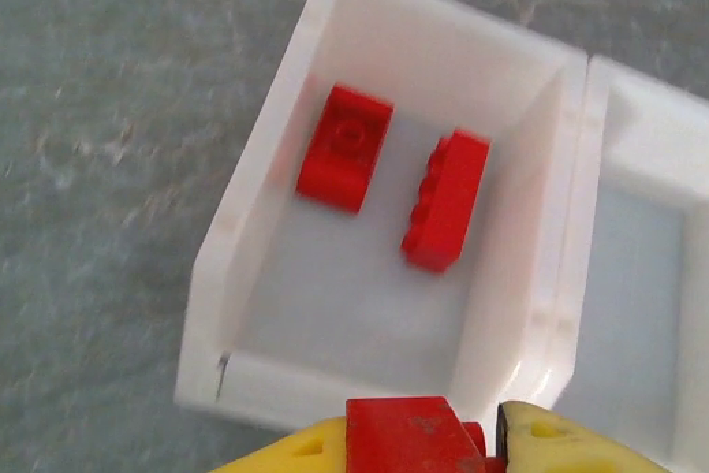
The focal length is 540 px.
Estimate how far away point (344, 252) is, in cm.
26.0
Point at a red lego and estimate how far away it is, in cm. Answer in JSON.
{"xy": [340, 161], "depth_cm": 25.1}
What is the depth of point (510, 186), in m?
0.256
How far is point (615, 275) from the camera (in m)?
0.295
